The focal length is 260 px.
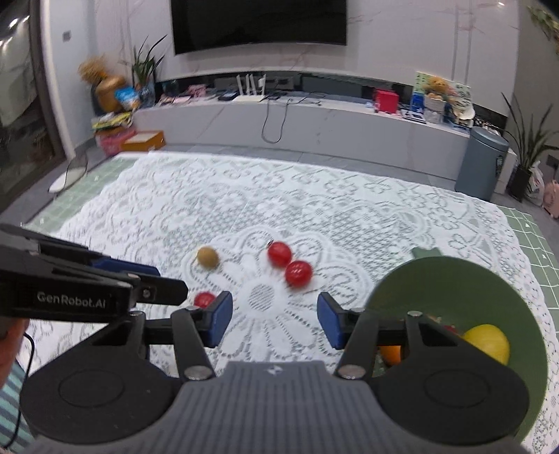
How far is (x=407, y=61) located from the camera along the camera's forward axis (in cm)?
121.3

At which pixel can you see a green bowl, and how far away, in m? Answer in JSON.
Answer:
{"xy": [465, 283], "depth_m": 0.214}

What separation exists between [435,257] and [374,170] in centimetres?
133.8

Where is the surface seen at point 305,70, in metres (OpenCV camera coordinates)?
(0.197, -1.088, 1.470)

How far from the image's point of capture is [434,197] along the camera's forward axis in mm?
448

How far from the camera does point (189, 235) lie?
1.239ft

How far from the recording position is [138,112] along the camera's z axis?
1732 millimetres

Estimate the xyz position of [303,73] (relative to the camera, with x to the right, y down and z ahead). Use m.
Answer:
(0.191, -1.100, 1.526)

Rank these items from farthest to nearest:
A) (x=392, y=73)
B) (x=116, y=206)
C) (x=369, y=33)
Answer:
(x=392, y=73) > (x=369, y=33) > (x=116, y=206)

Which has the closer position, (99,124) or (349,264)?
(349,264)

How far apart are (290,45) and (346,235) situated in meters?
1.591

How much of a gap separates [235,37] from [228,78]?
0.339 m

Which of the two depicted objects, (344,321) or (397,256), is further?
(397,256)

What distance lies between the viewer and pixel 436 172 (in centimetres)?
137.3

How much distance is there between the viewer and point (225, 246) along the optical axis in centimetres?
35.8

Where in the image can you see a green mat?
(528, 238)

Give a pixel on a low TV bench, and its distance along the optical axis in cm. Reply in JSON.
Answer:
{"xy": [314, 122], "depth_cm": 144.9}

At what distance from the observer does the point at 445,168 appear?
133.2 centimetres

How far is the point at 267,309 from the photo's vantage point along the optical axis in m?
0.280

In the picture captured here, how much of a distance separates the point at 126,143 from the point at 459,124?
2374 millimetres
